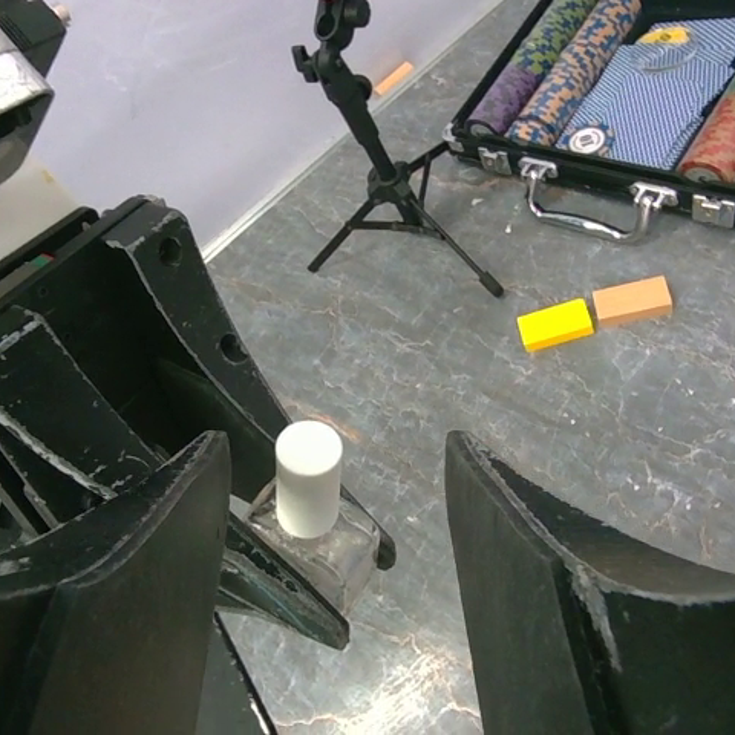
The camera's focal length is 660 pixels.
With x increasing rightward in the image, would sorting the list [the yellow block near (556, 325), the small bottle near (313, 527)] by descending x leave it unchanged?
Yes

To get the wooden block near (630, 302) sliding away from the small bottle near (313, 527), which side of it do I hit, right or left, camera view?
Left

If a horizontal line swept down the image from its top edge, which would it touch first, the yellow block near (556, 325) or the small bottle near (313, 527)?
The yellow block

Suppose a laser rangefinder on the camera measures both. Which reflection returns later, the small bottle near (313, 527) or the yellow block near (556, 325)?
The yellow block

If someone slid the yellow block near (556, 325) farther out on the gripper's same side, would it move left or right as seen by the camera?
Right

